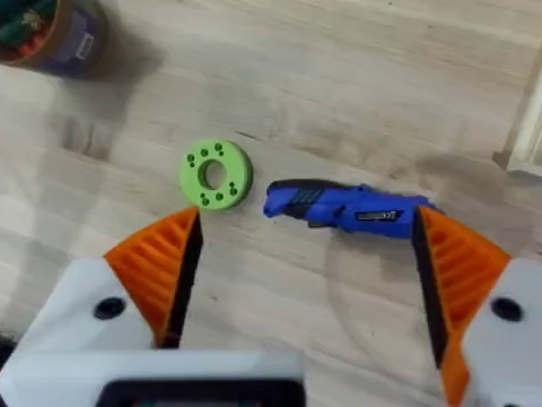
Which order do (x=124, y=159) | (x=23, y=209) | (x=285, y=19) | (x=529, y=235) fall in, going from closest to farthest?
(x=529, y=235) → (x=285, y=19) → (x=124, y=159) → (x=23, y=209)

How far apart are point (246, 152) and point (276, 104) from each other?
0.07 m

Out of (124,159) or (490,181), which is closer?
(490,181)

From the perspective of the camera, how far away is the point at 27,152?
60.6 centimetres

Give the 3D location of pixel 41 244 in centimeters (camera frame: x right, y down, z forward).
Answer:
(-32.2, 5.8, 60.4)

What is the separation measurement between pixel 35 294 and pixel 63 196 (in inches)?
5.83

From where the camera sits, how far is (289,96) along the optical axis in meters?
0.50

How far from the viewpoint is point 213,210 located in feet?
1.75

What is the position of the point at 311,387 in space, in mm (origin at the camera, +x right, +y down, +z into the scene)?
(49, 224, 506)

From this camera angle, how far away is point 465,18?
447 mm

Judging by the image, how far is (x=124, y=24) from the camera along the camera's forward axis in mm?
560

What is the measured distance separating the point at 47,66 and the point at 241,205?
287 millimetres

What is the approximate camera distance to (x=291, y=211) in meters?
0.47

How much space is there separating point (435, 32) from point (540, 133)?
0.527ft

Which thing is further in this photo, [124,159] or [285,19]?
[124,159]

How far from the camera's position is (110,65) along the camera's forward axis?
56.7cm

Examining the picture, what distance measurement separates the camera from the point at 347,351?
0.49 metres

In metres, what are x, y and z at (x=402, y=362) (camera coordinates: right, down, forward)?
(0.154, 0.186, 0.477)

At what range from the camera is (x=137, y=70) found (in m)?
0.56

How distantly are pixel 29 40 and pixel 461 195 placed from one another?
539 mm

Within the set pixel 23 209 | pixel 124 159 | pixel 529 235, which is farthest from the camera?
pixel 23 209

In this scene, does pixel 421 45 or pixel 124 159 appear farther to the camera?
pixel 124 159

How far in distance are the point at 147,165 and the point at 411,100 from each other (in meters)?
0.34
